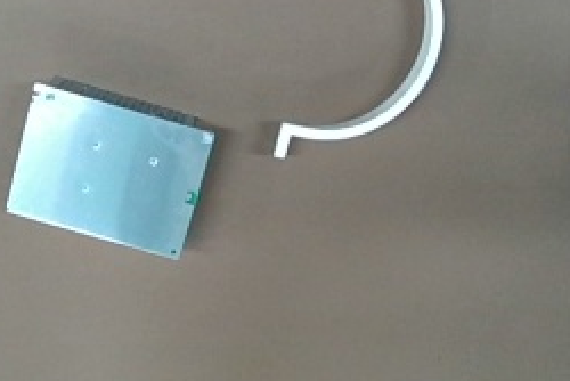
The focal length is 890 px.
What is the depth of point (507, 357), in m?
0.68
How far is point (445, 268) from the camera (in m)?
0.66
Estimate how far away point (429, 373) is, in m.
0.68
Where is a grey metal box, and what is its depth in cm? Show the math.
Pixel: (108, 167)
Opposite edges: (22, 141), (199, 191)
Size in pixels = sqrt((199 - 22)^2 + (191 - 141)^2) = 184 px
Actual size: about 13.0 cm
Depth = focal length * actual size / size in pixels = 890 * 13.0 / 184 = 62.9 cm
